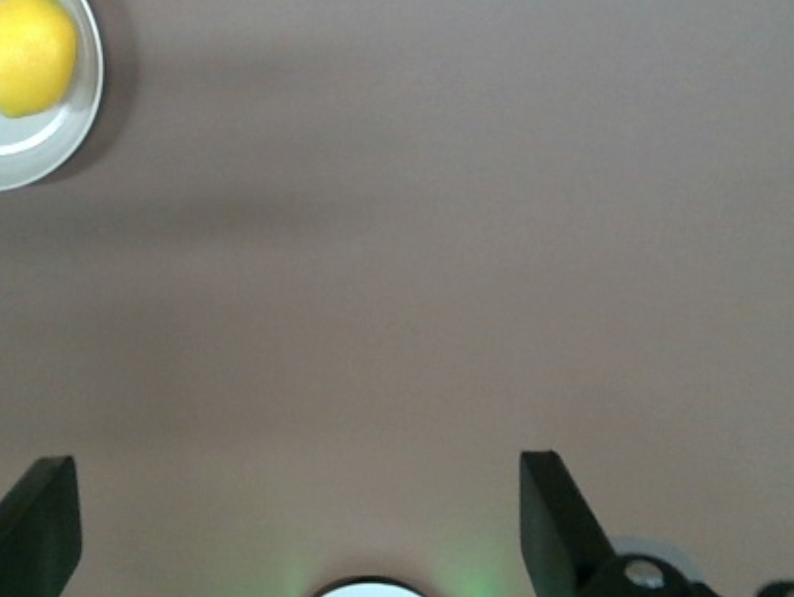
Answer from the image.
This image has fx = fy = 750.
Question: How far away is the lemon located at (x=24, y=49) from the hand's fingertips, in m?
Answer: 0.405

